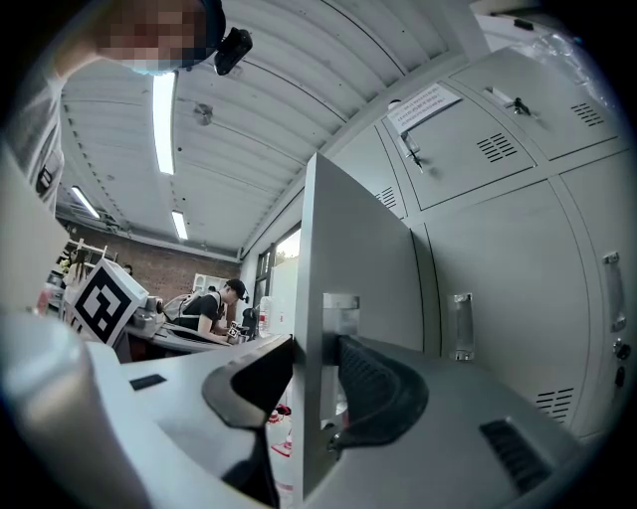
Estimate depth: the door near x=358, y=259. [m] 0.13 metres
Estimate depth: the point at x=215, y=210. [m] 2.39 metres
Estimate depth: the point at x=270, y=331. [m] 1.36 metres
